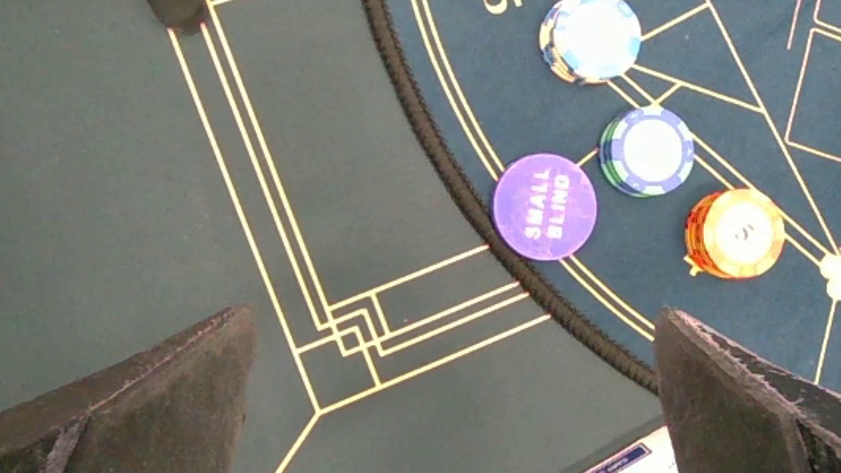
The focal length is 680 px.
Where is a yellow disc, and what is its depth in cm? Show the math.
Pixel: (742, 221)
Edges: (743, 189), (743, 278)
Size in the image = 278 - 189 = 89 px
True size ≈ 4.0 cm
Depth = focal length * true size / size in the image = 680 * 4.0 / 89 = 30.6 cm
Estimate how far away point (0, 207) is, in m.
0.268
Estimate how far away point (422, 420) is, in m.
0.294
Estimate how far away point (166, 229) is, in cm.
27.9
